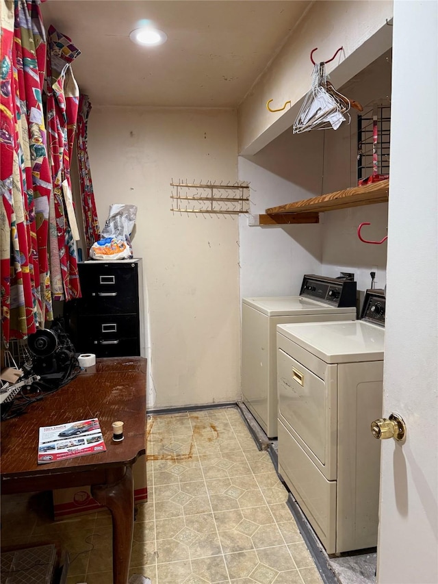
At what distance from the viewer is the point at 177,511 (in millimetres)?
2209

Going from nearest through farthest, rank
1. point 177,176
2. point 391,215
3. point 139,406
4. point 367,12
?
point 391,215 → point 367,12 → point 139,406 → point 177,176

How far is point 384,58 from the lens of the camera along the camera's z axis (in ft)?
7.48

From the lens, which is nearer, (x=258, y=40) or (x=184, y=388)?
(x=258, y=40)

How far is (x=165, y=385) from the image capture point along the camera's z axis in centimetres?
352

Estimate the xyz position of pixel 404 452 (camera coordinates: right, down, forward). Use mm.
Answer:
(432, 374, 932)

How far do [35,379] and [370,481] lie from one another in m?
1.64

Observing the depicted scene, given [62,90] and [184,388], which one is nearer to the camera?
[62,90]

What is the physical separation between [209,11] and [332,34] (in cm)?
61

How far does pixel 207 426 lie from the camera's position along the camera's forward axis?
10.6ft

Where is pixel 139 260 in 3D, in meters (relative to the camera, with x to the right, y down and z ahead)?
(-0.61, -0.24, 3.05)

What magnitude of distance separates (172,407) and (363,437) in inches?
81.0

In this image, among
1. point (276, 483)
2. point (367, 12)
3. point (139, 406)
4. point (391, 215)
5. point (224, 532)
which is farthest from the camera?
point (276, 483)

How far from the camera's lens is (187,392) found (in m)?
3.56

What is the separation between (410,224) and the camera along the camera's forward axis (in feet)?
2.94

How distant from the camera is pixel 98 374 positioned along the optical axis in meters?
2.15

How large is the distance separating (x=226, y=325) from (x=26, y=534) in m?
2.08

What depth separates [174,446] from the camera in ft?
9.57

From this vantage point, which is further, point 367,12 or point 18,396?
point 18,396

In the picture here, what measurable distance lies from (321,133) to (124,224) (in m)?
1.83

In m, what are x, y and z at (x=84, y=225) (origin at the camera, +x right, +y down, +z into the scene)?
(-1.04, -0.51, 3.09)

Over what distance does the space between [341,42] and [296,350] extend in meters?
1.40

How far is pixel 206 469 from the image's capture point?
2.61 meters
